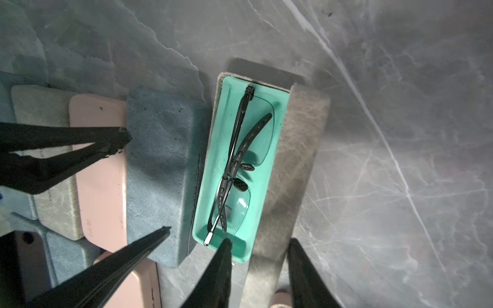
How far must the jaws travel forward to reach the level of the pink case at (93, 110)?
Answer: ~9.6cm.
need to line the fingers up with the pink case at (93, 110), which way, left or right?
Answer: Left.
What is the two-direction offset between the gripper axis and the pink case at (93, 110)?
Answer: 15.0cm left / 4.7cm up.
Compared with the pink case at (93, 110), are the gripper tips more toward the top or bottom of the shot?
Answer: Bottom.
